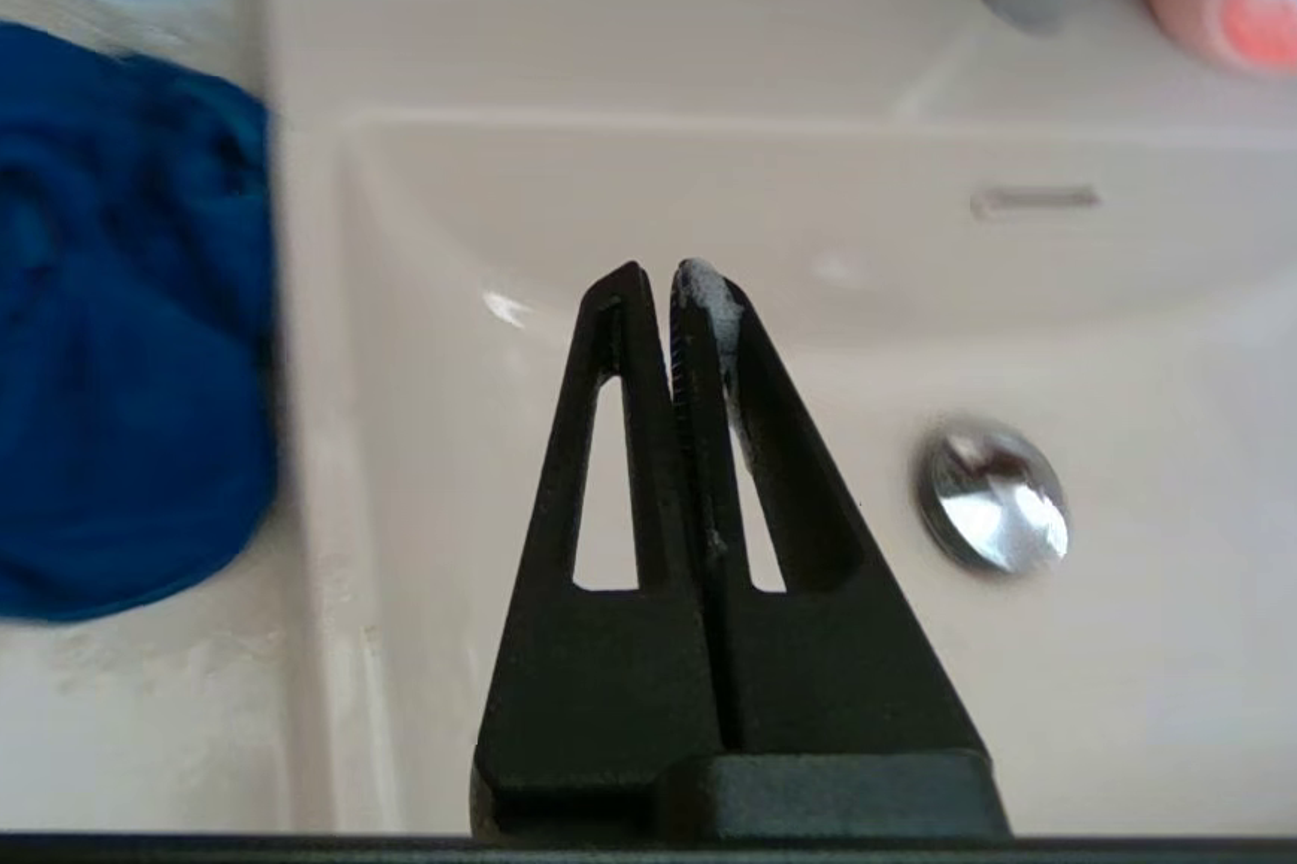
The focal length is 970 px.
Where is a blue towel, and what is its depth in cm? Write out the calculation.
Location: (45, 411)
Edges: (47, 35), (47, 620)
Size in the image = 620 − 35 = 585 px
Actual size ≈ 15.3 cm
Distance from the camera = focal length × actual size ÷ size in the image = 970 × 15.3 ÷ 585 = 25.4 cm
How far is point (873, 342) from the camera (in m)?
0.445
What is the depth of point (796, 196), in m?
0.374
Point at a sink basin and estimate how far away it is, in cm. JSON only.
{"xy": [1226, 314], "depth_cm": 48.8}
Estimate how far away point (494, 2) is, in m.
0.334
